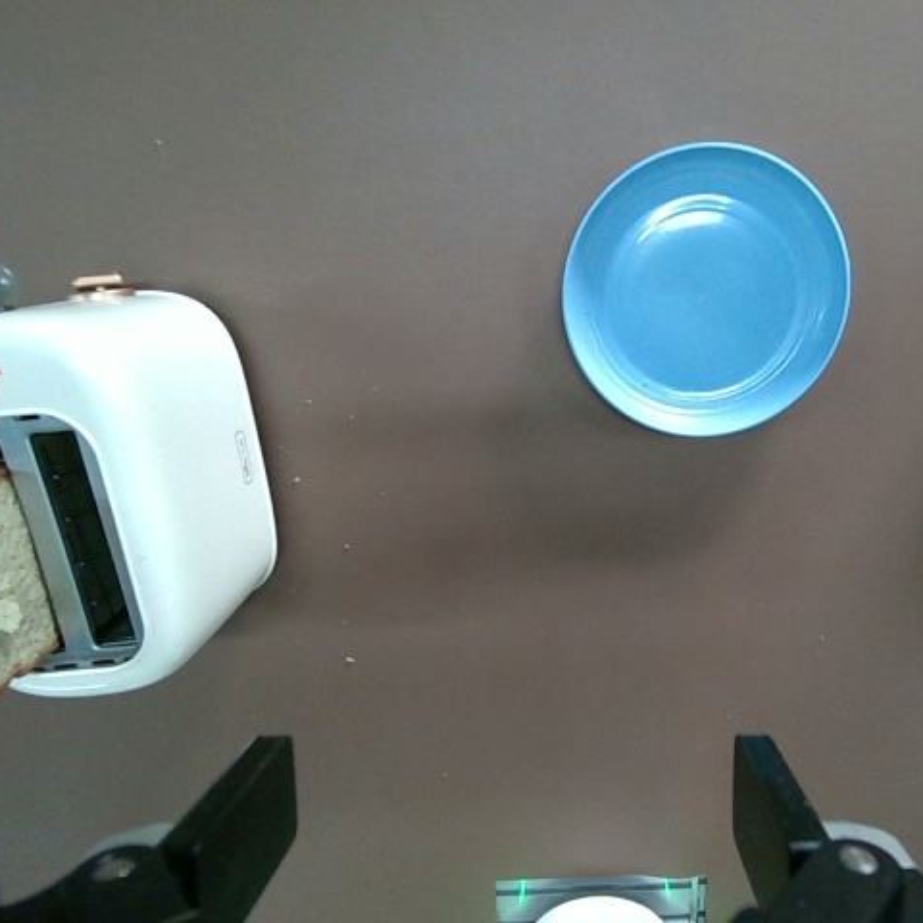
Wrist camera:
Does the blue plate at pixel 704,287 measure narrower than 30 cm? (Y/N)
Y
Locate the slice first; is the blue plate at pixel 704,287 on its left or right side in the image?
right
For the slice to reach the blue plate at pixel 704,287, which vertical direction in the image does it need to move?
up
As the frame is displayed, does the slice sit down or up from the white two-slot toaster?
down
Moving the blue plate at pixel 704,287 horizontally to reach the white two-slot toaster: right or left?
left
